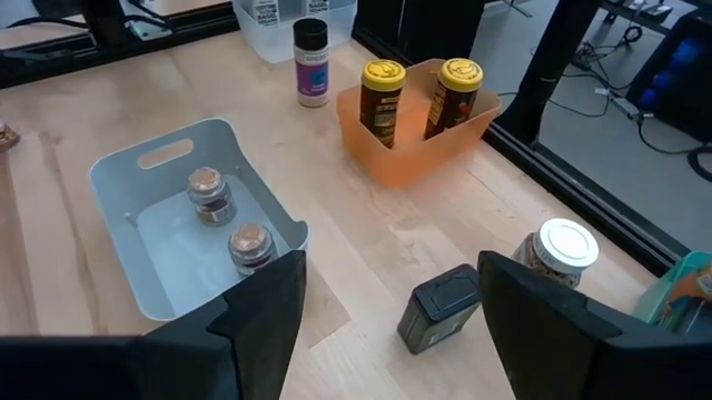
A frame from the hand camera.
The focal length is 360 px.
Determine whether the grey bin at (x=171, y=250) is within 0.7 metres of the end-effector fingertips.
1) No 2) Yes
2

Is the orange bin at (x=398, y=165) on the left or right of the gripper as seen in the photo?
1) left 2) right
2

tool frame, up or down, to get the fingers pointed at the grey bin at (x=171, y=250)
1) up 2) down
2

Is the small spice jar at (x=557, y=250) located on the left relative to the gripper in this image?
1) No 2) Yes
1

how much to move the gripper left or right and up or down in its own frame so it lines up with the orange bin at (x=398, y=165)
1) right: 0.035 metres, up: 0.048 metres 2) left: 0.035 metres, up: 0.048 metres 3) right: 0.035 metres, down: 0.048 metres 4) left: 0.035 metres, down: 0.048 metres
3

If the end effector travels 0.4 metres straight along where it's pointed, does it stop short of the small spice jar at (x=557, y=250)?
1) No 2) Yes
1

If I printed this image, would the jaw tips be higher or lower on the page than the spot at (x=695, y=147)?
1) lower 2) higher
1

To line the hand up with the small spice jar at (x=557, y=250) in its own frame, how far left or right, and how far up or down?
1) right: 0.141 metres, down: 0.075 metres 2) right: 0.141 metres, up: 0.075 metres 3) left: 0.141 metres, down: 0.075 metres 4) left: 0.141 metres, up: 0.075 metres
1

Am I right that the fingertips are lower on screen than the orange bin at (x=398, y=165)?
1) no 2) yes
2

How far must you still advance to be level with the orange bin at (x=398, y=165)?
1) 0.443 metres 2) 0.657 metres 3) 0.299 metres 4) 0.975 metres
3

